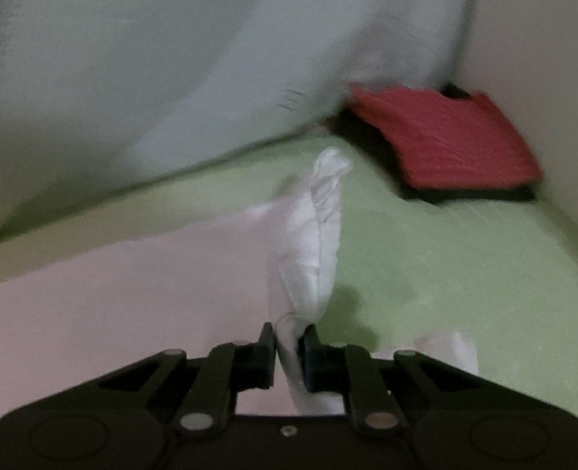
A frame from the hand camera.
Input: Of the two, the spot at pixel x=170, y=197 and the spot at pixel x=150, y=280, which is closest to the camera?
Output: the spot at pixel x=150, y=280
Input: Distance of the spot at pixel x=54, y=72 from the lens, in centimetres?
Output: 23 centimeters
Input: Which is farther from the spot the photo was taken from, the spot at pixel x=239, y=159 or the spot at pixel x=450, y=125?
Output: the spot at pixel x=239, y=159
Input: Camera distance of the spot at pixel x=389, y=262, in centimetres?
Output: 29 centimeters
